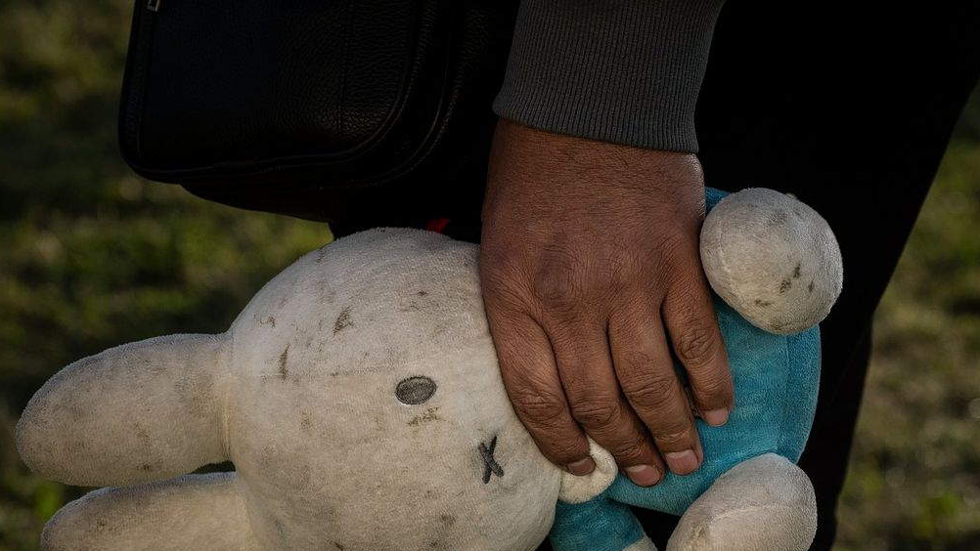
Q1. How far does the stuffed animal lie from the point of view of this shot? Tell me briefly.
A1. 75.7 cm from the camera.

